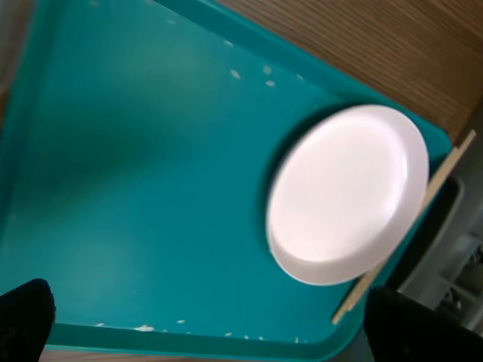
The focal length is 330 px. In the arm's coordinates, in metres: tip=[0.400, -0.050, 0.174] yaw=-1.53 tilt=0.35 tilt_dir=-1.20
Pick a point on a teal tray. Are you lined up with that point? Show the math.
Teal tray: pixel (154, 125)
Where the gripper would land: (135, 151)
Gap right in the image: about 0.017 m
Gap up in the image: about 0.019 m
Image right, in the arm's axes = (cos(yaw), sin(yaw)) = (cos(-1.53), sin(-1.53)) = (0.041, -0.999)
Image up, in the arm's axes = (-sin(yaw), cos(yaw)) = (0.999, 0.041)
Move = gap right * image right + gap up * image up = 0.017 * (0.041, -0.999) + 0.019 * (0.999, 0.041) = (0.020, -0.016) m
Goal = tip + move = (0.400, -0.050) + (0.020, -0.016) = (0.420, -0.066) m
Length of the move = sqrt(0.020^2 + (-0.016)^2) = 0.026 m
Lined up (within 0.02 m)? 0.026 >= 0.02, so no
